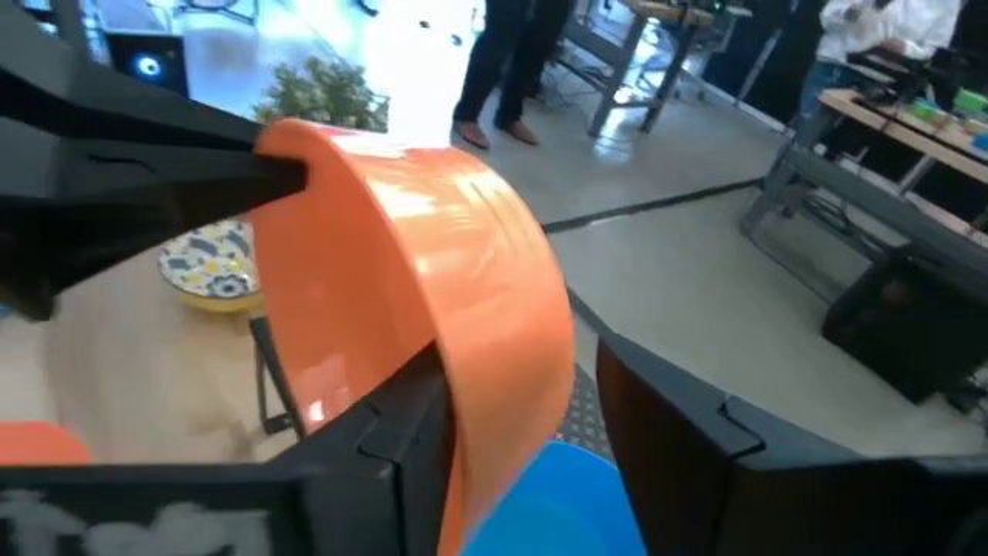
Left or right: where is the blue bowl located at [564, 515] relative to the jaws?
right
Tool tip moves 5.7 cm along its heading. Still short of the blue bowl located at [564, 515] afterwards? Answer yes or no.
yes
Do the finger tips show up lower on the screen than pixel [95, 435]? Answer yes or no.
no
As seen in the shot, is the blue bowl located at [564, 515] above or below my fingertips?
below
